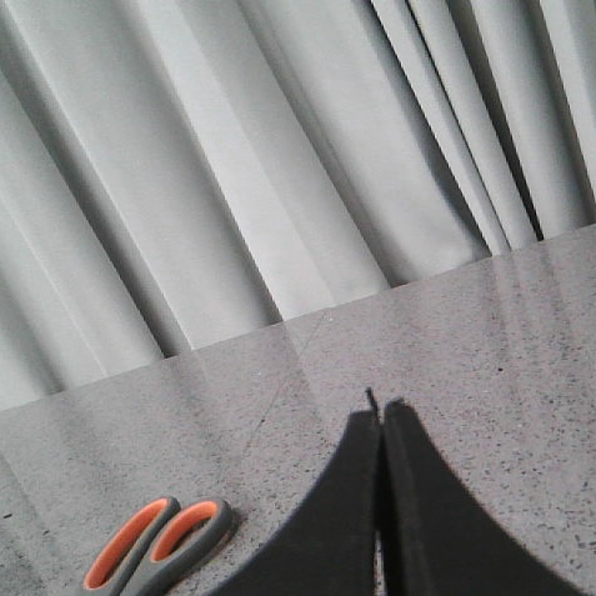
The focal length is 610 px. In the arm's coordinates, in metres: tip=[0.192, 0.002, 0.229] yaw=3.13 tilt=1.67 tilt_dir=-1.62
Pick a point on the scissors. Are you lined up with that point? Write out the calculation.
Scissors: pixel (165, 540)
Spot straight below the gripper: below the image
Offset right in the image ≈ -0.170 m
Offset up in the image ≈ 0.184 m
Image right, in the arm's axes = (cos(yaw), sin(yaw)) = (cos(3.13), sin(3.13)) = (-1.000, 0.012)
Image up, in the arm's axes = (-sin(yaw), cos(yaw)) = (-0.012, -1.000)
Move = offset right × image right + offset up × image up = -0.170 × (-1.000, 0.012) + 0.184 × (-0.012, -1.000) = (0.168, -0.186) m
Target = tip + move = (0.192, 0.002) + (0.168, -0.186) = (0.360, -0.184) m
Distance to move = √(0.168² + (-0.186)²) = 0.251 m
Lined up (within 0.02 m)? 0.251 ≥ 0.02, so no
